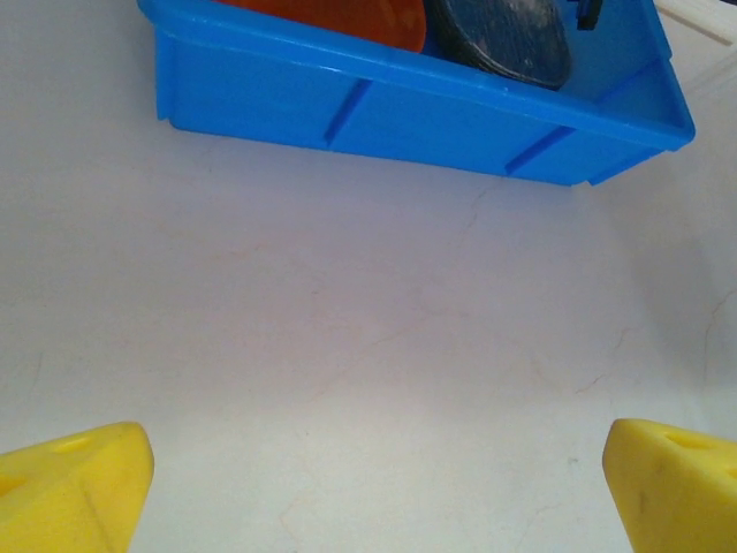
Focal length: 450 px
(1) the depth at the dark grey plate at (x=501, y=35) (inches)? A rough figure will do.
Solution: 15
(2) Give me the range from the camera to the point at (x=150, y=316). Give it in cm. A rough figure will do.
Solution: 22
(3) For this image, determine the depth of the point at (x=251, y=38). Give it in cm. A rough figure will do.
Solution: 18
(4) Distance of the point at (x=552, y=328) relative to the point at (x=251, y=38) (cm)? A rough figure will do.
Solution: 28
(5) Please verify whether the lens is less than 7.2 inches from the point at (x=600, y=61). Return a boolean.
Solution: false
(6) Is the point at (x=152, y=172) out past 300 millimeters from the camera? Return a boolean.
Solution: false
